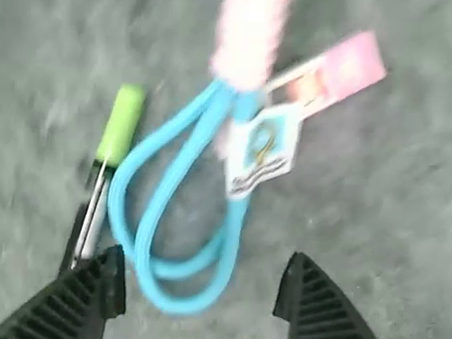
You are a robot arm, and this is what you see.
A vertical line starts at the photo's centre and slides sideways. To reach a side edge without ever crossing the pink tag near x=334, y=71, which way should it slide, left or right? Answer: left
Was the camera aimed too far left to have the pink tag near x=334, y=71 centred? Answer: yes
